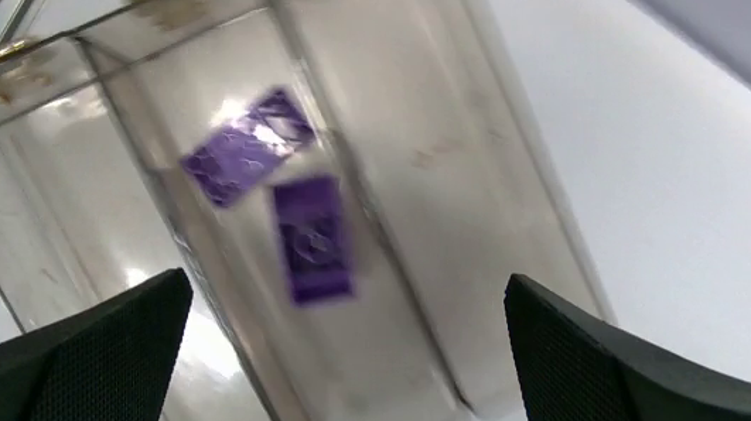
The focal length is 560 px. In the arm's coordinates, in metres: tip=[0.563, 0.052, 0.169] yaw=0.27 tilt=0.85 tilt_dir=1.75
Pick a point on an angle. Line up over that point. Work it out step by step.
Angle: pixel (245, 151)
Where the gripper would land: (332, 245)
Offset right in the picture ≈ -0.043 m
Offset up in the picture ≈ 0.044 m
Picture right, in the arm's axes = (cos(yaw), sin(yaw)) = (cos(0.27), sin(0.27)) = (0.964, 0.267)
Picture up, in the arm's axes = (-sin(yaw), cos(yaw)) = (-0.267, 0.964)
Move = offset right × picture right + offset up × picture up = -0.043 × (0.964, 0.267) + 0.044 × (-0.267, 0.964) = (-0.053, 0.031) m
Target = tip + move = (0.563, 0.052) + (-0.053, 0.031) = (0.510, 0.083) m
Length of the move = √((-0.053)² + 0.031²) = 0.061 m
Lined up before moving (within 0.02 m)? 0.061 ≥ 0.02, so no
